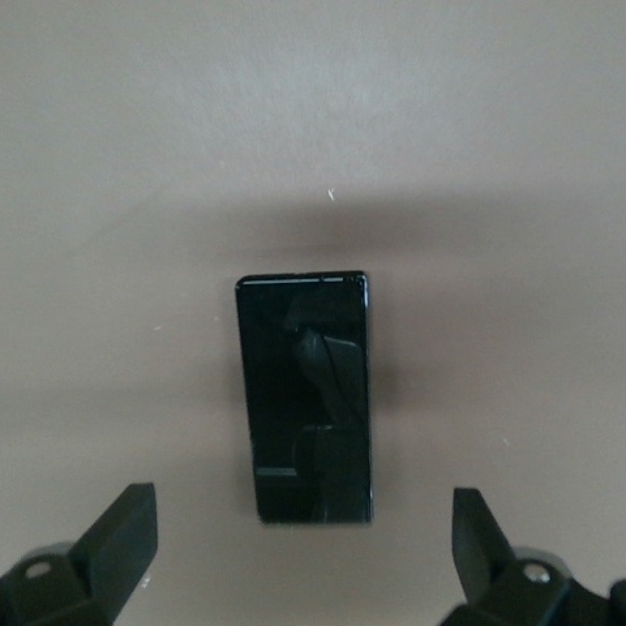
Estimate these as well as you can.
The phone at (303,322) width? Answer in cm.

approximately 6.8 centimetres

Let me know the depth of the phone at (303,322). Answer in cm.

approximately 26.7 centimetres

